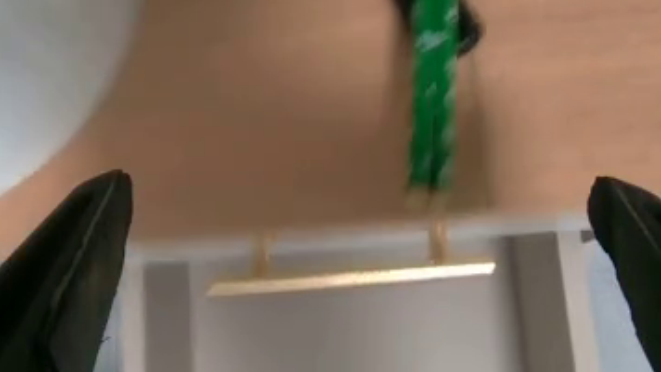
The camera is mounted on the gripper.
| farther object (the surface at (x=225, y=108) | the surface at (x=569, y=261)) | the surface at (x=569, y=261) |
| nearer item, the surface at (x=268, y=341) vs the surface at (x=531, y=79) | the surface at (x=531, y=79) |
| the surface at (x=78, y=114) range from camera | 21.7 cm |
